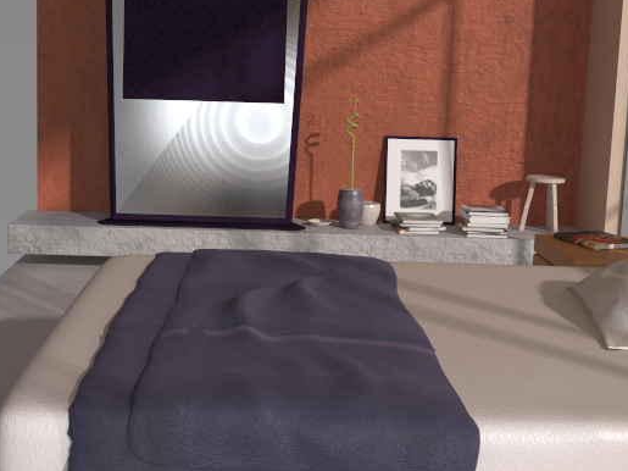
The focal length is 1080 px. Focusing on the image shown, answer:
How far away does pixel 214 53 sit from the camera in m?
6.38

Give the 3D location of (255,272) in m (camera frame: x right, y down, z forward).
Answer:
(-0.20, 0.13, 3.68)

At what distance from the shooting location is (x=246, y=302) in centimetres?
309

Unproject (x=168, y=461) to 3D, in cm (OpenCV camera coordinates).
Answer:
(-31, 49, 232)

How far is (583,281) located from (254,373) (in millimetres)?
1469

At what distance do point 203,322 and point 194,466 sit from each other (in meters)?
0.69

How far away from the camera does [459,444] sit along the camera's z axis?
2338mm

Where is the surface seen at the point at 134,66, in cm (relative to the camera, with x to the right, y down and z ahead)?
(-107, -100, 636)

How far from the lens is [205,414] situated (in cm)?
233

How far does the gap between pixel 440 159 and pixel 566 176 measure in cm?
83

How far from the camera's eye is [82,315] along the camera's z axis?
3.14 meters

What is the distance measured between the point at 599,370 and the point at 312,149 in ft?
14.1

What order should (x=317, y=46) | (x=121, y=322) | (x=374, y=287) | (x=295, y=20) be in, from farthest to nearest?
1. (x=317, y=46)
2. (x=295, y=20)
3. (x=374, y=287)
4. (x=121, y=322)

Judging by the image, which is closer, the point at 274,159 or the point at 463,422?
the point at 463,422

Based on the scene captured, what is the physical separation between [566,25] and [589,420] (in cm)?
488

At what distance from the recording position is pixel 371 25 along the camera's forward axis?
22.4 ft

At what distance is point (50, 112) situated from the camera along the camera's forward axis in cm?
681

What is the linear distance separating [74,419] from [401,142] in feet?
15.9

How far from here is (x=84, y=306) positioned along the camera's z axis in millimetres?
3238

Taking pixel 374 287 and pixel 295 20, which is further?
pixel 295 20

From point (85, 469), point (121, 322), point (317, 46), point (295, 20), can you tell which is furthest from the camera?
point (317, 46)

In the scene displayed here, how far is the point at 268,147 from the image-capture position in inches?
254

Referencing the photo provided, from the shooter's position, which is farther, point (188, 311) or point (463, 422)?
point (188, 311)
